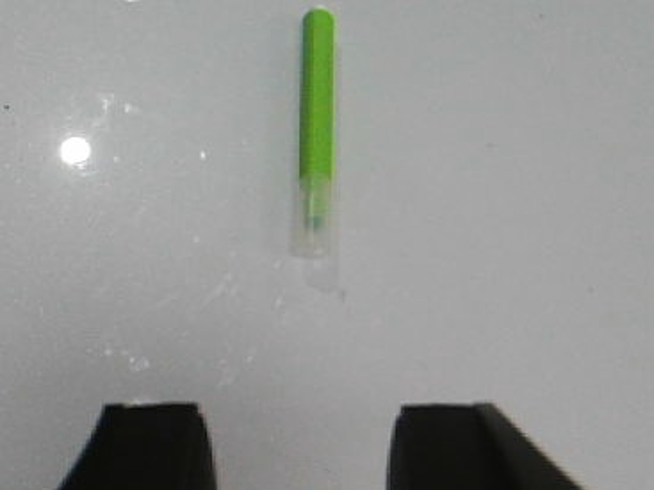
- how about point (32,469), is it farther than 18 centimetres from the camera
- Yes
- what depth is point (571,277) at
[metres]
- It's about 0.391 metres away.
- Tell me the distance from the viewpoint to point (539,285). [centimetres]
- 38.9 centimetres.
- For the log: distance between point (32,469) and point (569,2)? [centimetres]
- I'd say 34.0 centimetres.
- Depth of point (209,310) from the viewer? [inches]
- 14.7 inches.
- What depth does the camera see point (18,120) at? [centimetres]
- Estimated at 40.7 centimetres.
